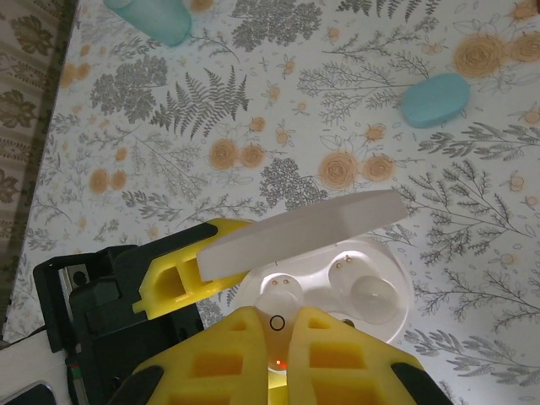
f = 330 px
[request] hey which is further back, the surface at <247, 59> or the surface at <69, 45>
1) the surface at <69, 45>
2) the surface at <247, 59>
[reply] 1)
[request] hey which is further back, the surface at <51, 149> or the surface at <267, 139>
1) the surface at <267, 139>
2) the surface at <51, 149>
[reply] 2)
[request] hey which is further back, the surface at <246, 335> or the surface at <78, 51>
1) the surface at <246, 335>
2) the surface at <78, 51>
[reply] 2)
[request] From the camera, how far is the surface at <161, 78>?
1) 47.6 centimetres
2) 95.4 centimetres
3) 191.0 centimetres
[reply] 1)
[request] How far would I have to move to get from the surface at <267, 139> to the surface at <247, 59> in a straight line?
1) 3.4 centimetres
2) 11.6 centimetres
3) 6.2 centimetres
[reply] 2)
